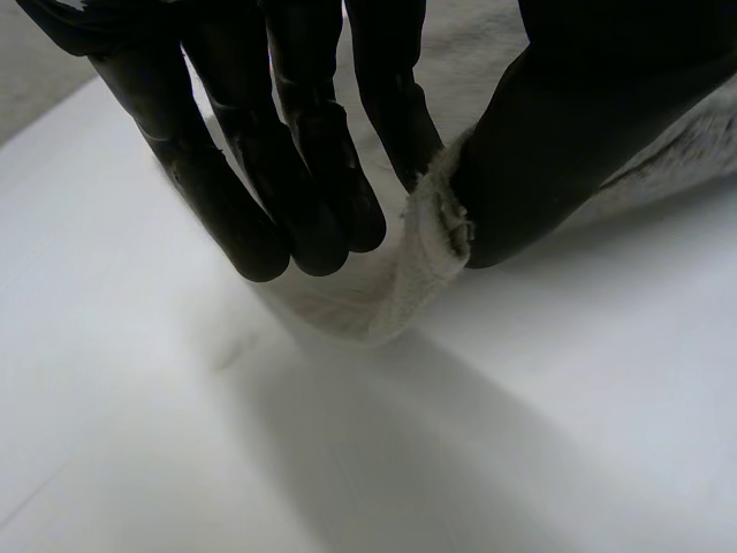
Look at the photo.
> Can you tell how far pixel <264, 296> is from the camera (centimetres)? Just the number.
24.4
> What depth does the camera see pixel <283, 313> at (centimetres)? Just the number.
23.4
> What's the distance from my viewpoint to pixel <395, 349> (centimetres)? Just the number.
20.3
